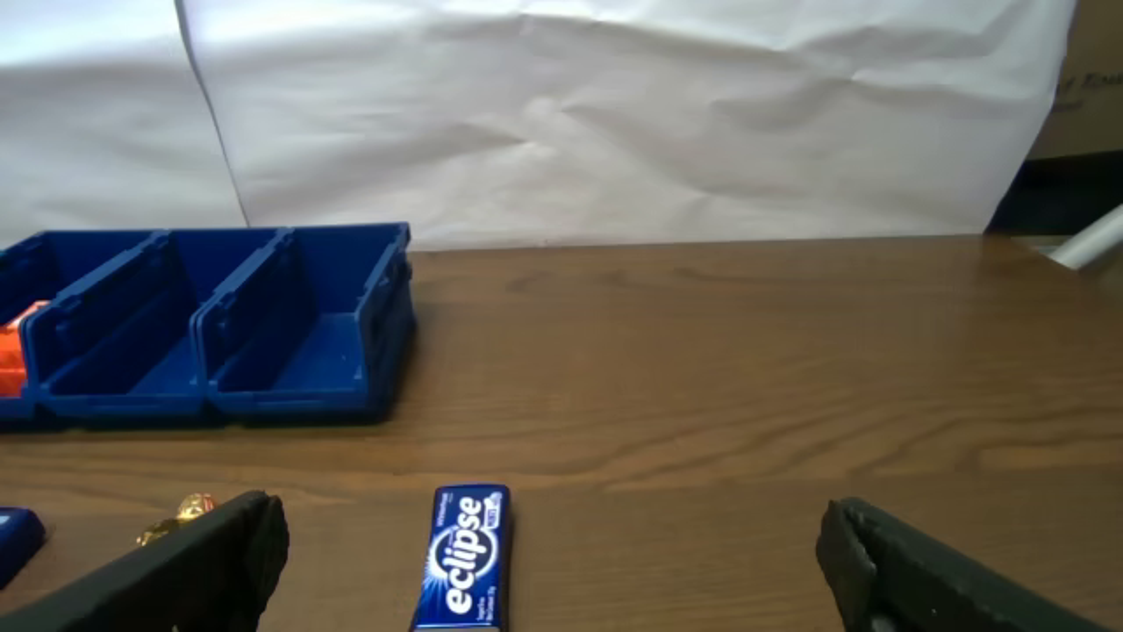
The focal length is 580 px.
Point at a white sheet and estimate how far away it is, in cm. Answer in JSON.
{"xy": [597, 106], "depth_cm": 55.4}
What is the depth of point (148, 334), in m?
0.43
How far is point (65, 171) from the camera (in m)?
0.56
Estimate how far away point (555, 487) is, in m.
0.33
